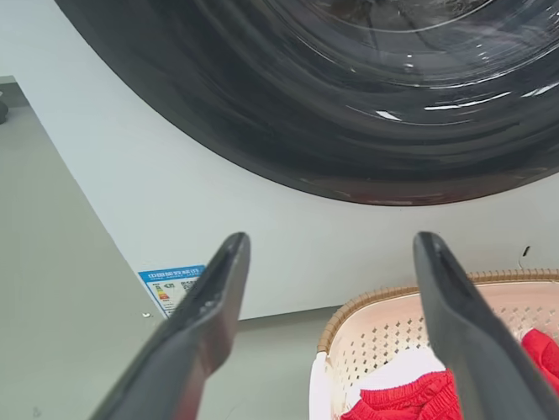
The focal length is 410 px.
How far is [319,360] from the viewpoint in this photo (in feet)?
1.119

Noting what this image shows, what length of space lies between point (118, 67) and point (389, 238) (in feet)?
0.901

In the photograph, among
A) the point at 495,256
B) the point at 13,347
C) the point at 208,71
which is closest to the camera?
the point at 208,71

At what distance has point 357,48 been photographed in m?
0.299

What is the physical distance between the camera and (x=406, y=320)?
398 mm

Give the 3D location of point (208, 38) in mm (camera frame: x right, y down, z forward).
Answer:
(-44, -108, 270)

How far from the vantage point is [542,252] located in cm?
42.3

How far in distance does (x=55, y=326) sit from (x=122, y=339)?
0.103 m

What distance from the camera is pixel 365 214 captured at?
0.382 meters

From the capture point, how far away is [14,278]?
673 mm

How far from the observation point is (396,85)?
30.2cm

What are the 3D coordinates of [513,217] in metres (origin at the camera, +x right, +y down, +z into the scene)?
(0.235, 0.007, 0.384)

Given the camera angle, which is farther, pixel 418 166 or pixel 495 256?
pixel 495 256

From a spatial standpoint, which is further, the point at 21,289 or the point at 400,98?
the point at 21,289

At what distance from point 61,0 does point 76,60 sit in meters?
0.048

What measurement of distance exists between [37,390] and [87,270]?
19.3 cm

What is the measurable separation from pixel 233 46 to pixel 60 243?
57.7 cm

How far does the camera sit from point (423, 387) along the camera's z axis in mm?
391

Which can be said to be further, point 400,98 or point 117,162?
point 117,162

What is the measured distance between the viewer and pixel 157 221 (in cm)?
39.8

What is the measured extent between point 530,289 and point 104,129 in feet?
1.333

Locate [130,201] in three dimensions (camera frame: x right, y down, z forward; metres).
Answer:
(-0.131, -0.007, 0.383)

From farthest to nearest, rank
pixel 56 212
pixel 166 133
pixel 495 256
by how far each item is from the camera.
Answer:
pixel 56 212
pixel 495 256
pixel 166 133
